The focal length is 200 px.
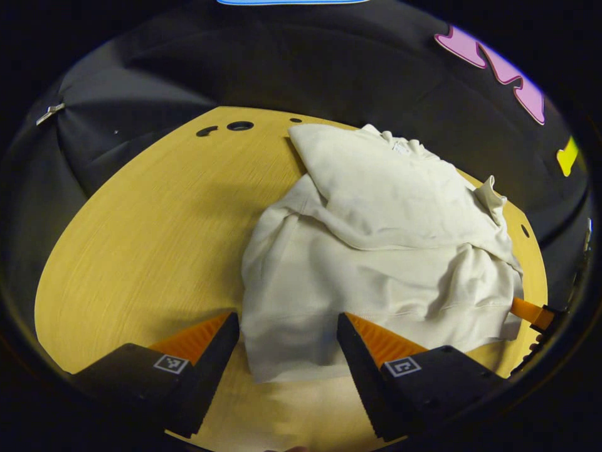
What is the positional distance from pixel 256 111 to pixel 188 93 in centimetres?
20.1

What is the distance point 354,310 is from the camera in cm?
15.0

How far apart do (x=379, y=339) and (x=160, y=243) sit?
0.218 m

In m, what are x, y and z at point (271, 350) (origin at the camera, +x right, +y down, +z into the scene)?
(-0.022, 0.107, 0.124)

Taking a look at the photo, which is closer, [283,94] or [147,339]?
[147,339]

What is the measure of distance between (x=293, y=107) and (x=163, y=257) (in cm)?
43.3

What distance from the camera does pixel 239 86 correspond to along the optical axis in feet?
1.102

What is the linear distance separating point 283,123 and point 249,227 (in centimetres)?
30.1

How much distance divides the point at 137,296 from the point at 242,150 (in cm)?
27.1

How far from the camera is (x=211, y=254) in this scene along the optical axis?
6.98 inches

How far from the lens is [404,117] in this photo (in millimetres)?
332

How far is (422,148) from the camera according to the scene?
14.70 inches

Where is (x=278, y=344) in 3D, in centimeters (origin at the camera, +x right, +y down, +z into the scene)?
(-1.6, 10.3, 12.8)

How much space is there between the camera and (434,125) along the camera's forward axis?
0.313 m

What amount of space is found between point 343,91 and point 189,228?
1.305 feet

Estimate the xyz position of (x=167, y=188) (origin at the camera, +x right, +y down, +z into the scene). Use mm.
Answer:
(-178, -59, 221)

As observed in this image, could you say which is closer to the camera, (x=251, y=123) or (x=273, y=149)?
(x=273, y=149)

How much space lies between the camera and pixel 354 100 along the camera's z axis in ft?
1.095

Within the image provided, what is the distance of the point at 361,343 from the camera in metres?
0.092

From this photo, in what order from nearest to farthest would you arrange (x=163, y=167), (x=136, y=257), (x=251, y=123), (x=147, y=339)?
(x=147, y=339) → (x=136, y=257) → (x=163, y=167) → (x=251, y=123)

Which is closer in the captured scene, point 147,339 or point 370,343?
point 370,343

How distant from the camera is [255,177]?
0.251 metres

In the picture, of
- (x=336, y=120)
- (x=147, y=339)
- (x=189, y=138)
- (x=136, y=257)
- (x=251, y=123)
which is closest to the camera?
(x=147, y=339)
